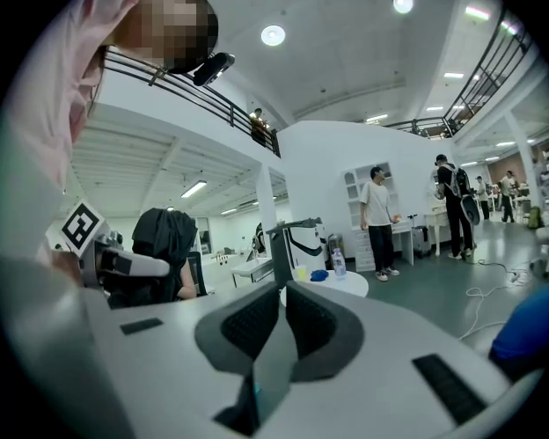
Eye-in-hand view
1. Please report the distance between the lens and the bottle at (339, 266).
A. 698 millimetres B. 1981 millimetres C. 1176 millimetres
A
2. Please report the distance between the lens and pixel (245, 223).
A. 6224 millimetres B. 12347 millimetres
A
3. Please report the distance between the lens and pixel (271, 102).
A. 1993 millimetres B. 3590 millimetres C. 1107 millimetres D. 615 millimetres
B
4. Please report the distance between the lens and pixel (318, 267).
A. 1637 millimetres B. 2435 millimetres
A
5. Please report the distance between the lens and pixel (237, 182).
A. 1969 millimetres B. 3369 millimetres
B
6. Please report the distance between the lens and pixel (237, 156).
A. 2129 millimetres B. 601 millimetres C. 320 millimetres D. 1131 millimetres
A
